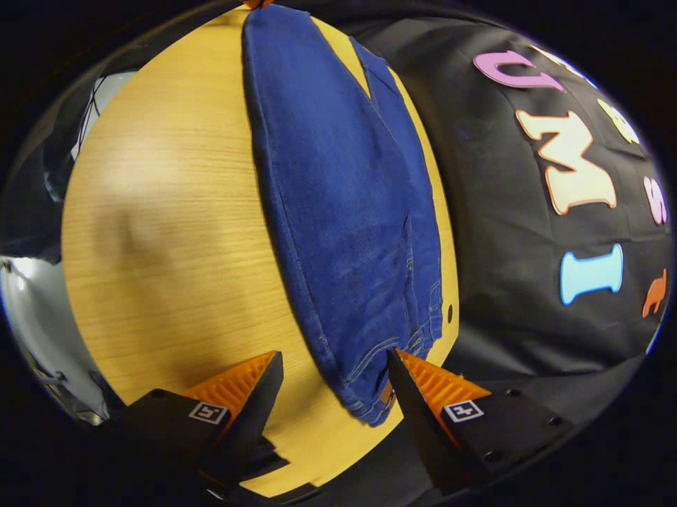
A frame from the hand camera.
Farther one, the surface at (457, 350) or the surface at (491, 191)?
the surface at (457, 350)
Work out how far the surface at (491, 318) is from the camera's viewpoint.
~60.4 cm
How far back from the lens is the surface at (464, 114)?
~51.8 cm
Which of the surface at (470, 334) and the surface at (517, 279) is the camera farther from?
the surface at (470, 334)
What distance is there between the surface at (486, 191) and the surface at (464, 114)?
~31.3 cm
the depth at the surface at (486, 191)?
~54.7 cm
